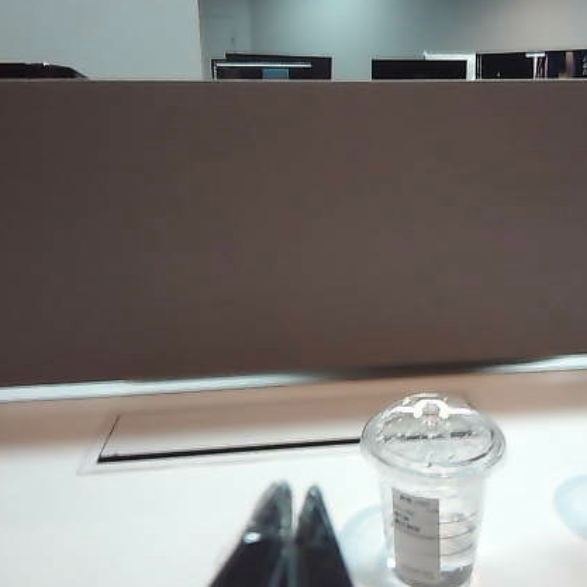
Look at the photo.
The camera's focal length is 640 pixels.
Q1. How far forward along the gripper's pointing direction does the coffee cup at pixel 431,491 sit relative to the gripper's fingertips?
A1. I'd say 217 mm.

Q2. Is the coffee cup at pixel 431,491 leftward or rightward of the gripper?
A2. It's right for the coffee cup at pixel 431,491.

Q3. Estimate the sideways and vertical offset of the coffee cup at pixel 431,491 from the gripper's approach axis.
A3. Go 53 mm right and 248 mm down.

